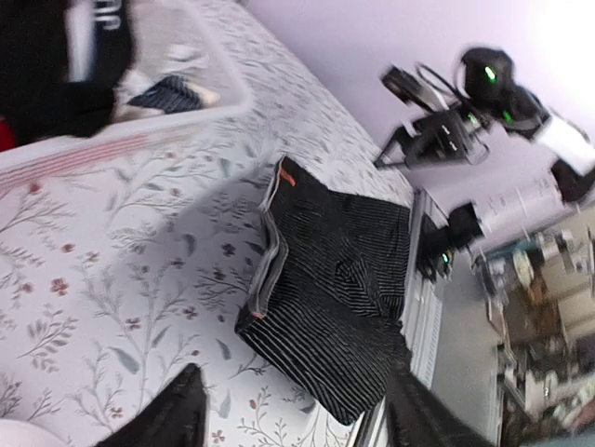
Q1. Which of the two, point (390, 37) or point (245, 116), is further from the camera?
A1. point (390, 37)

Q2. Based on this photo, what's the distance between point (430, 156) and point (245, 116)? Use mm.
A2. 300 millimeters

Q3. Find the distance between point (122, 317) and the camera. Use mm.
A3. 259 millimeters

Q4. distance camera point (430, 156)
Use mm.
A4. 346 millimeters

Q5. Now find how far point (317, 62) is from point (100, 229). Use mm.
A5. 683 millimeters

Q6. how far point (122, 317) from point (390, 37)
Use mm.
A6. 762 millimeters

Q7. In this picture, how far from the camera is point (154, 377)? Use mm.
A7. 252 millimeters

